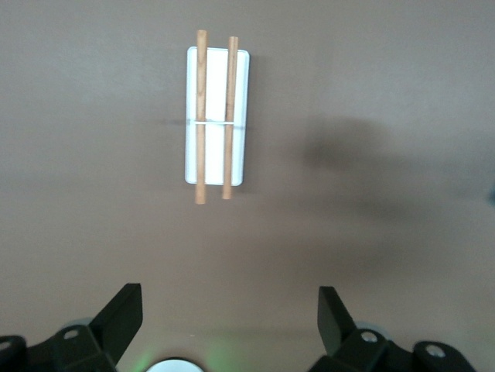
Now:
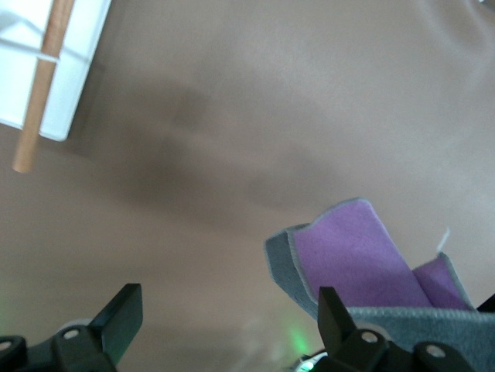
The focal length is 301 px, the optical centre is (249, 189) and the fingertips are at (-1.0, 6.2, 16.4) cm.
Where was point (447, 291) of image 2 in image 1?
out of view
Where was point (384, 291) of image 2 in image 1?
out of view
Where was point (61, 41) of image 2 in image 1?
[233, 111]
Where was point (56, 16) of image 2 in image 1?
[229, 99]
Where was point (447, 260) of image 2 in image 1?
out of view
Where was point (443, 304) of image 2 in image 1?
out of view
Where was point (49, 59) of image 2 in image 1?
[229, 123]
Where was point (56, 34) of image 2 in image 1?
[230, 108]
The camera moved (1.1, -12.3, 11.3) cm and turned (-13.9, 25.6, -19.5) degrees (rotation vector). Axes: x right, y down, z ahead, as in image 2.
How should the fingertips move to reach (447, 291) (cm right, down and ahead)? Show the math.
In image 1: out of view, so can't triangulate
Estimated depth ≈ 20.0 cm
Right of the camera ≈ 13.3 cm
Down from the camera ≈ 6.9 cm
Offset = (right, down, depth) - fingertips = (13.3, 6.9, 20.0) - (-1.0, 6.2, 16.4) = (14.3, 0.7, 3.6) cm
Is that point where the fingertips would close? no
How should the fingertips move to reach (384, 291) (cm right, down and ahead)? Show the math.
In image 1: out of view, so can't triangulate
Estimated depth ≈ 22.2 cm
Right of the camera = (x - centre x) × depth / focal length = (384 - 249) × 22.2 / 301 = 10.0 cm
Down from the camera = (y - centre y) × depth / focal length = (291 - 189) × 22.2 / 301 = 7.5 cm
Offset = (right, down, depth) - fingertips = (10.0, 7.5, 22.2) - (-1.0, 6.2, 16.4) = (11.0, 1.3, 5.8) cm
Is that point where the fingertips would close? no
